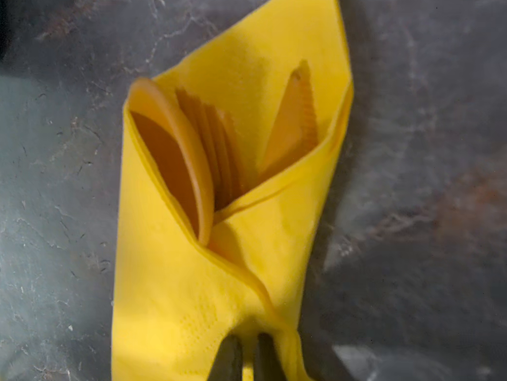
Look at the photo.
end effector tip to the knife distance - 6.4 centimeters
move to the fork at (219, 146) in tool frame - left: 0.7 centimeters, up: 5.3 centimeters, forward: 2.1 centimeters
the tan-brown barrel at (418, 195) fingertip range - not found
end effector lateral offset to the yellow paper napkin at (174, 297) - left: 2.1 centimeters
